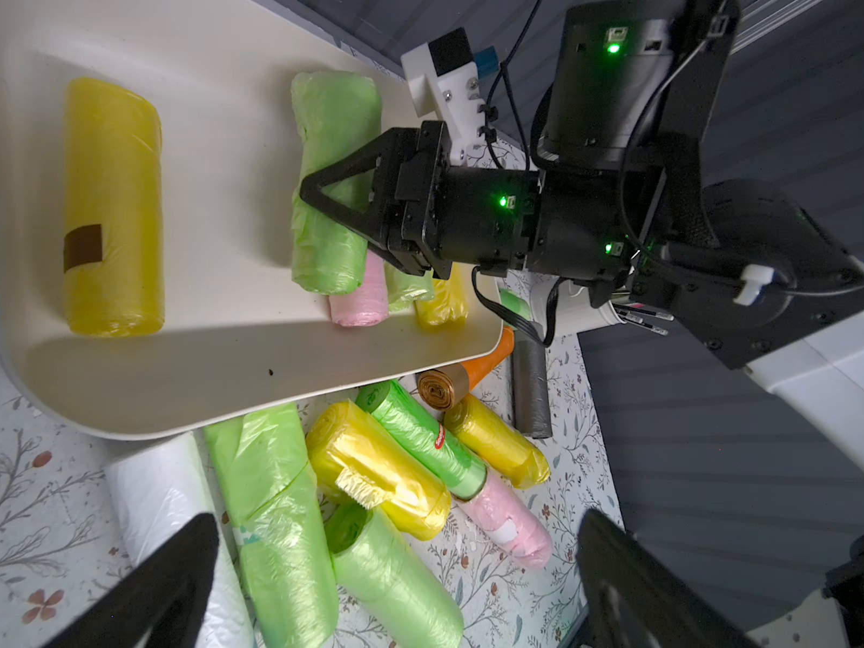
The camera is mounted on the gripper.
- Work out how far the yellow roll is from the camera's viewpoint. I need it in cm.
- approximately 19.1 centimeters
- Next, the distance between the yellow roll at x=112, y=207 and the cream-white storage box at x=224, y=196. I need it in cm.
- approximately 9.6 centimeters
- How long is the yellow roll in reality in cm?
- approximately 13.3 centimeters
